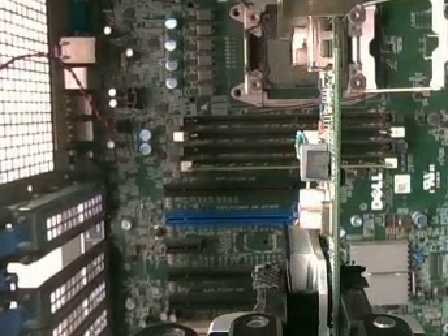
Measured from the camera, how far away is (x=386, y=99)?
0.350 metres

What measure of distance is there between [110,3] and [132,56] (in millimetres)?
41

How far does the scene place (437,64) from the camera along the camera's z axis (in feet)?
0.975

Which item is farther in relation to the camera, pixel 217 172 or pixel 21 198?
pixel 217 172

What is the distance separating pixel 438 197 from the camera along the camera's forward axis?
353 mm

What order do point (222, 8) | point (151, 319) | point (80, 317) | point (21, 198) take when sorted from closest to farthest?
point (21, 198), point (80, 317), point (222, 8), point (151, 319)

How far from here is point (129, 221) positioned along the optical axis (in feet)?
1.255

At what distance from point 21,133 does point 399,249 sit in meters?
0.255

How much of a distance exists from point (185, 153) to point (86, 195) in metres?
0.069

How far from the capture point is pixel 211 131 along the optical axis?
1.191 feet

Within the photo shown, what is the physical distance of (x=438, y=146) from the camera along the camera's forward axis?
1.145 ft

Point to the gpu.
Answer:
(325, 210)

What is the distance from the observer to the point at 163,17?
361mm

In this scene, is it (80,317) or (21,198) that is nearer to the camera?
(21,198)

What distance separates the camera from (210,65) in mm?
359

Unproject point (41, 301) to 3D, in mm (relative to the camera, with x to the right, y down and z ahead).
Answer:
(-94, 69, 282)

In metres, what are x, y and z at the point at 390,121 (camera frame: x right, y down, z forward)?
(0.115, -0.032, 0.345)

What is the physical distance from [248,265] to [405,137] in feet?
0.476
